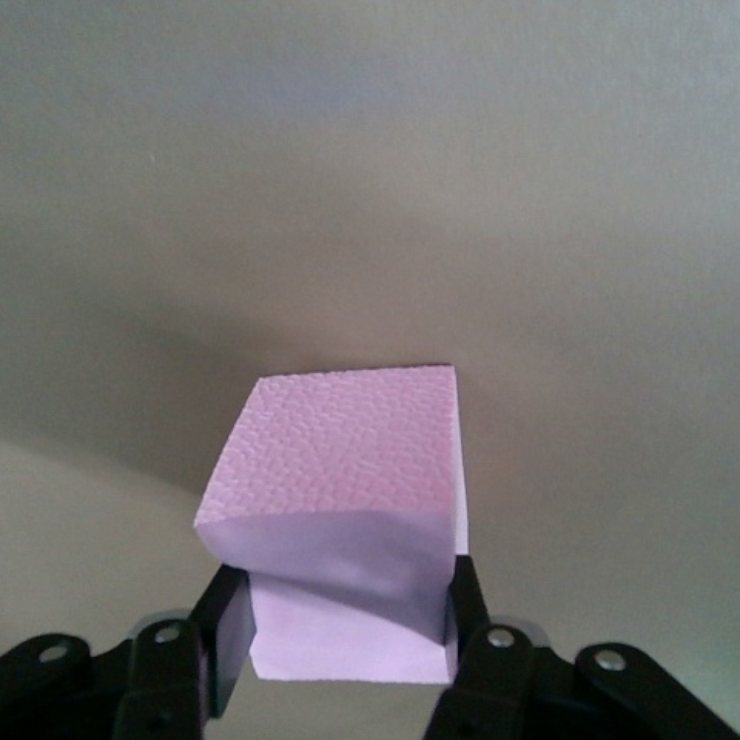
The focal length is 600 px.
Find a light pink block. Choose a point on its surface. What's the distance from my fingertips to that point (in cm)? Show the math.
Where the fingertips would meet: at (349, 602), depth ≈ 16.4 cm
Light pink block: at (336, 492), depth ≈ 13.1 cm
Ahead = object depth - fingertip depth = 13.1 - 16.4 = -3.3 cm
Right of the fingertips ≈ -0.1 cm
Down from the fingertips ≈ -3.7 cm
Distance = √(ahead² + right² + down²) = √((-3.3)² + (-0.1)² + (-3.7)²) = 5.0 cm
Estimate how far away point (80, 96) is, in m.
0.14
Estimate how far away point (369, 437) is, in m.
0.15
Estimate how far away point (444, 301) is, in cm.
16.2
